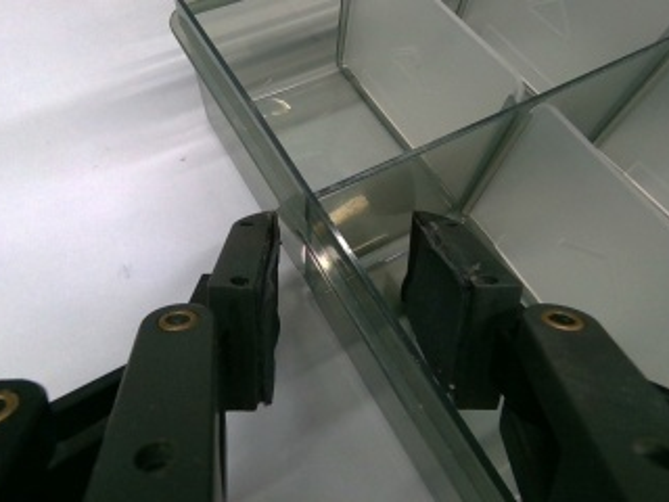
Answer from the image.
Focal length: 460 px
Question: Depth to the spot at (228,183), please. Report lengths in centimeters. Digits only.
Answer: 12.7

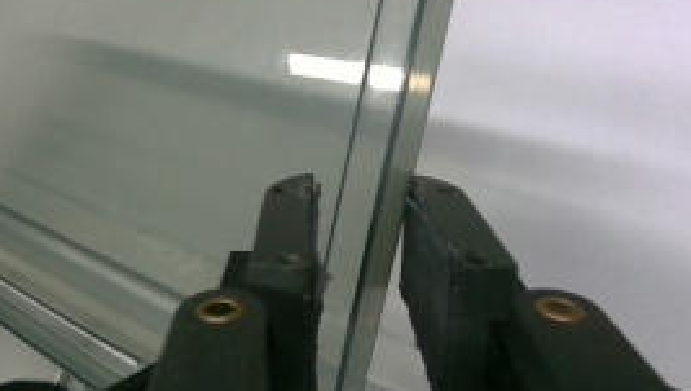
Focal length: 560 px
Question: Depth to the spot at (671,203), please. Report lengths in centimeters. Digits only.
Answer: 13.8

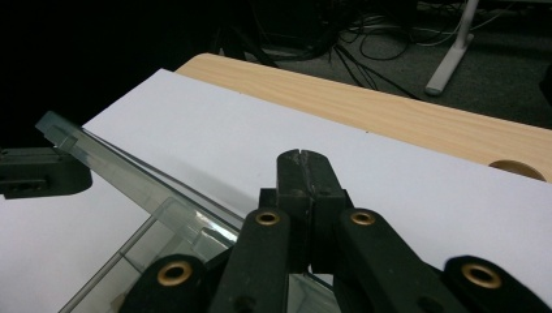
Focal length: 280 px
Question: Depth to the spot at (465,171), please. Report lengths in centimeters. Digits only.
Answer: 27.1

